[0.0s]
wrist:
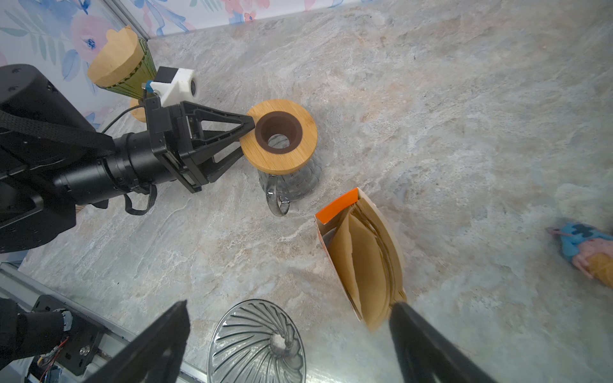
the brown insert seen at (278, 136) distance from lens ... 30.8 centimeters.
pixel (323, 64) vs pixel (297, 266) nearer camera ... Pixel (297, 266).
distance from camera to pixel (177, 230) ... 41.0 centimeters.
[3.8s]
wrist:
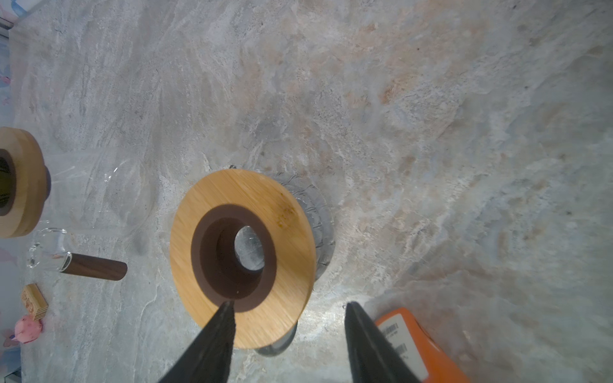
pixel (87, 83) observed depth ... 36.0 centimeters.
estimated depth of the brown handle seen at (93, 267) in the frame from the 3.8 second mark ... 25.0 centimeters.
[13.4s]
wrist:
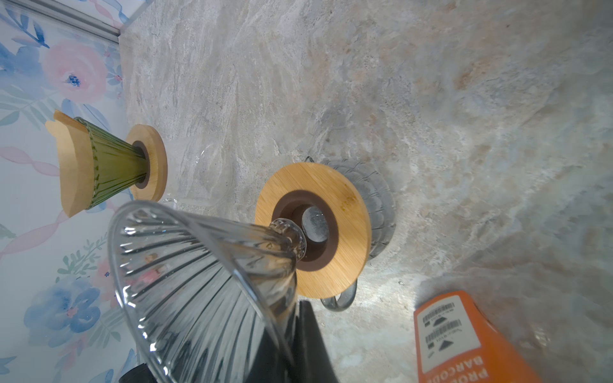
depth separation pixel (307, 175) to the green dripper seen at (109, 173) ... 7.0 centimeters.
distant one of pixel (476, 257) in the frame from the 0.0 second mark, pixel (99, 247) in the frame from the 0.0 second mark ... Pixel (99, 247) in the frame from the 0.0 second mark.
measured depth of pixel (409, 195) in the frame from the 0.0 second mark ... 31.5 centimeters.
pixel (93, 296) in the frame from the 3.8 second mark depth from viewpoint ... 35.6 centimeters.
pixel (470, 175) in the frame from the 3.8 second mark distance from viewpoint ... 17.5 centimeters.
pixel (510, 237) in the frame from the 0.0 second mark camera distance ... 26.4 centimeters.
